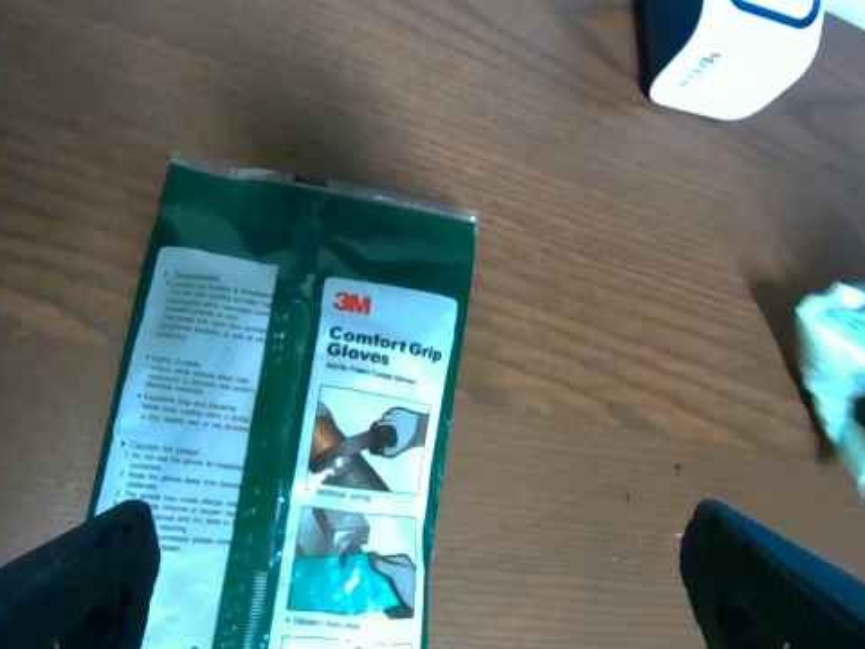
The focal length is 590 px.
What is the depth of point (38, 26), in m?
0.25
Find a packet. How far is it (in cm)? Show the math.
Pixel: (280, 426)
Edge pixels: (115, 396), (446, 440)
Size in pixels = √((446 − 115)² + (440 − 396)²) = 334 px
True size ≈ 13.3 cm
Depth = focal length × true size ÷ size in pixels = 590 × 13.3 ÷ 334 = 23.5 cm
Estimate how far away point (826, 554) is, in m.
0.35
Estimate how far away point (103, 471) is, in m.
0.22
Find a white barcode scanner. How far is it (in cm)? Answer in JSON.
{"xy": [728, 47], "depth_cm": 33.0}
